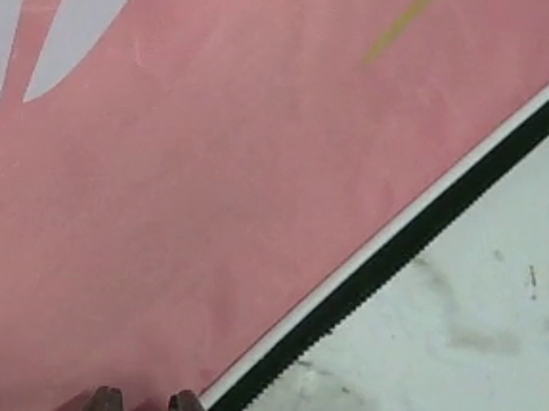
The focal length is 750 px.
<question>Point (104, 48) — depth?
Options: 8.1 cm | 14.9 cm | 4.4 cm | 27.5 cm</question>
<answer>14.9 cm</answer>
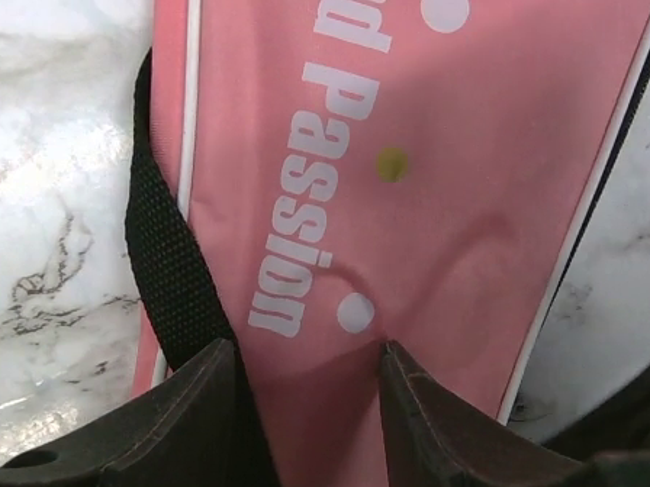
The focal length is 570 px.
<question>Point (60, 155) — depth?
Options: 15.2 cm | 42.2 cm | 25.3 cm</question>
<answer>15.2 cm</answer>
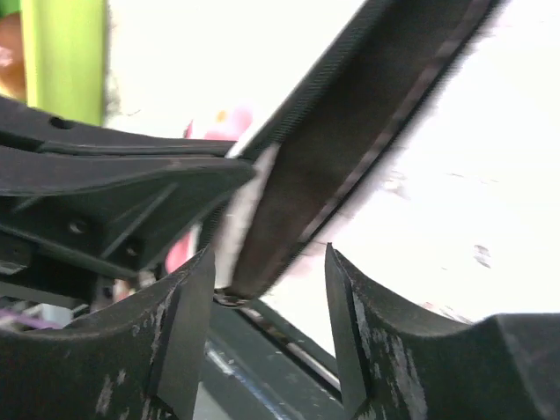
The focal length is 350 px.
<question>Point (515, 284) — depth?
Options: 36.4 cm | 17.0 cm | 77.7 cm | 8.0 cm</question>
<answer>17.0 cm</answer>
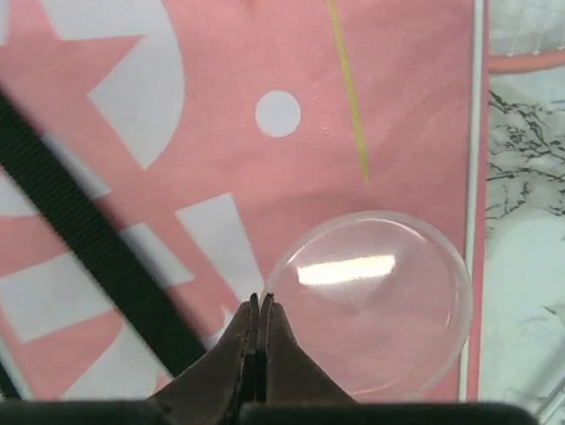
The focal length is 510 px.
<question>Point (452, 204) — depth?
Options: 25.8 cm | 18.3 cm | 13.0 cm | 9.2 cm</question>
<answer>18.3 cm</answer>
